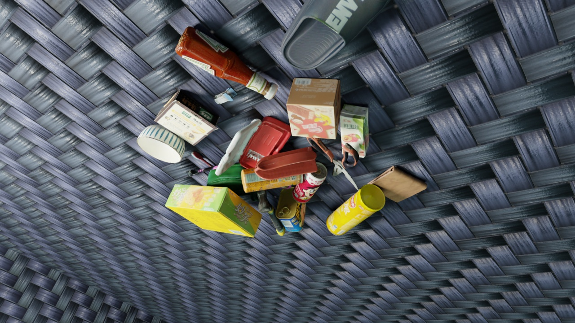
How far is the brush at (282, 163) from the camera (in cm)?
96.1
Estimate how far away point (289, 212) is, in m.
1.115
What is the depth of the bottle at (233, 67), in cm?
79.8
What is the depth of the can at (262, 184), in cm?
101.6
